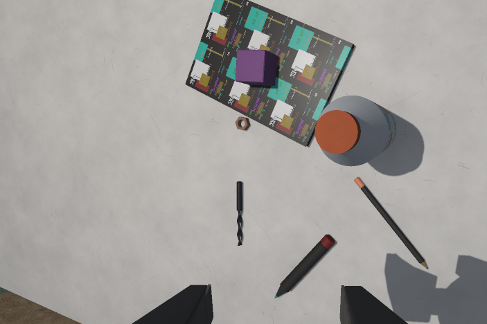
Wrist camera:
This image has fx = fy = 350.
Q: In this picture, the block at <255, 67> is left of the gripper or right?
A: left
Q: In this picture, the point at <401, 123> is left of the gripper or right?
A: right
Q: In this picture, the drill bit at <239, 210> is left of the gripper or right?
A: left
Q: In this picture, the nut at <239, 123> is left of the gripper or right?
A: left
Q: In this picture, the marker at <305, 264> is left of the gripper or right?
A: right
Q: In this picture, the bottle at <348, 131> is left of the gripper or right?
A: right
